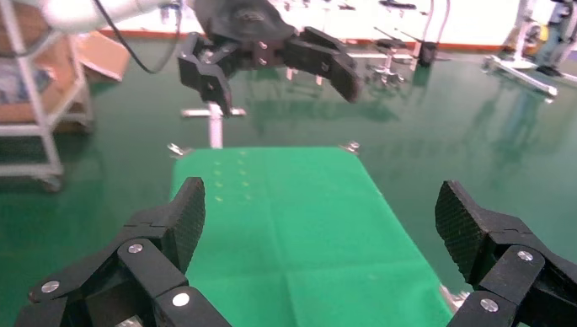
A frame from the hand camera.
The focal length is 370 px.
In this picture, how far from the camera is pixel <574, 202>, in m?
1.603
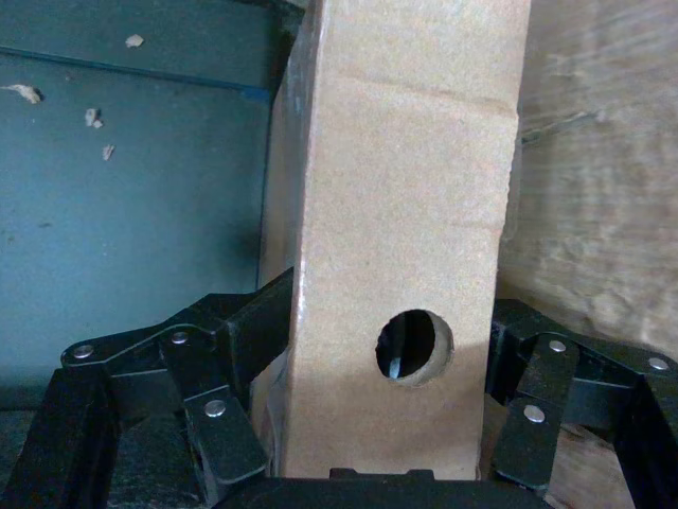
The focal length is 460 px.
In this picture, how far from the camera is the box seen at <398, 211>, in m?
0.115
